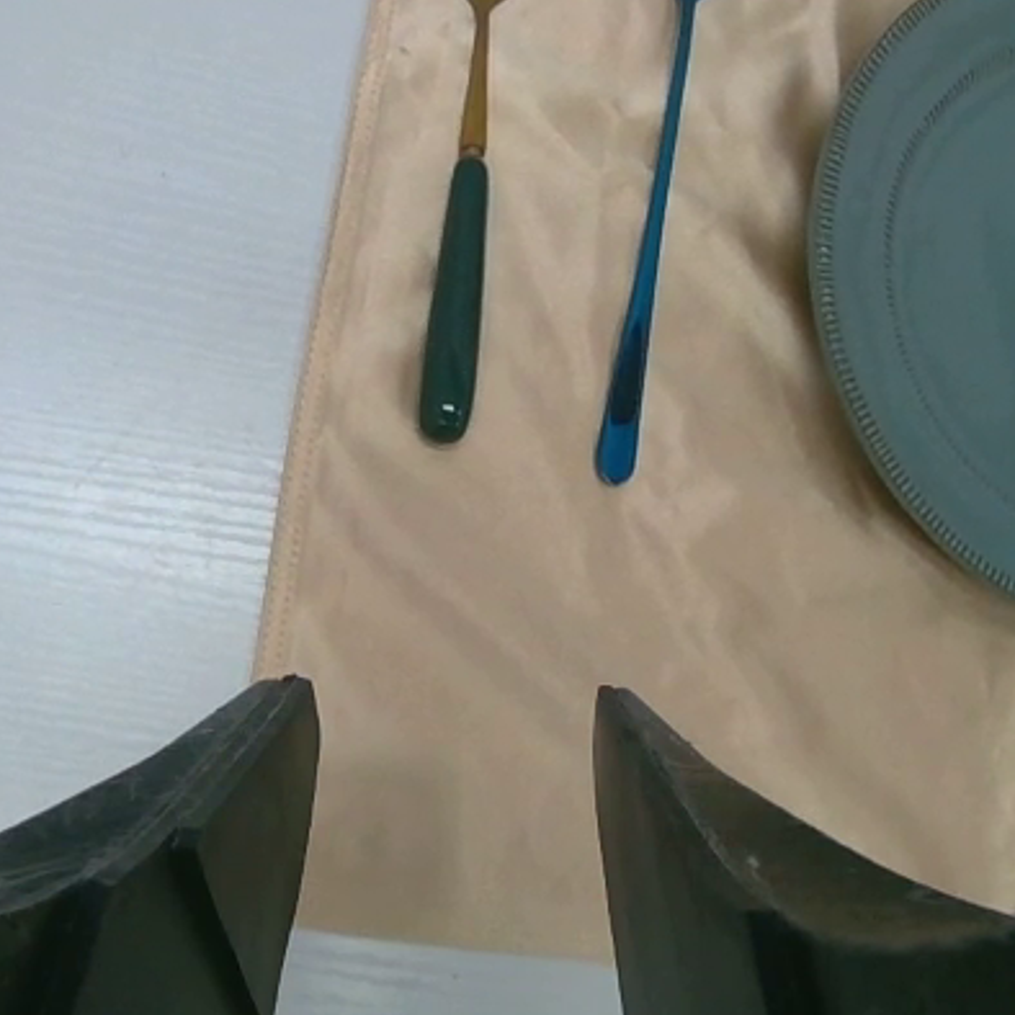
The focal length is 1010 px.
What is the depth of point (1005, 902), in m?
0.305
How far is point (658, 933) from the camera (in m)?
0.091
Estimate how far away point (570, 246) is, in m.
0.294
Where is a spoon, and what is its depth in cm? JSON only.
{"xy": [624, 385], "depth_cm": 29.1}
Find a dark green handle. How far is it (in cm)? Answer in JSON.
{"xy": [459, 282], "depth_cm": 28.0}
